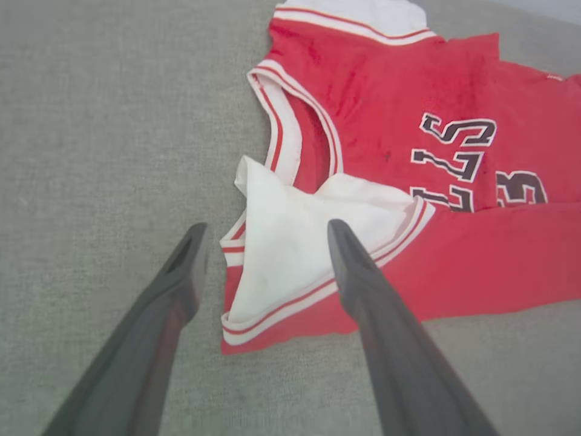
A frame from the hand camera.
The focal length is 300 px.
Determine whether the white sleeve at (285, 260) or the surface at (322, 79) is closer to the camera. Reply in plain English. The white sleeve at (285, 260) is closer.
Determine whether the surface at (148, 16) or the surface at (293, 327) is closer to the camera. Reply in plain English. The surface at (293, 327) is closer.
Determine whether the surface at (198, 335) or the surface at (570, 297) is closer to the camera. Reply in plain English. The surface at (198, 335) is closer.
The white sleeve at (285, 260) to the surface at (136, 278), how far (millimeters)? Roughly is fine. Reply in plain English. Roughly 92 millimetres in a straight line.
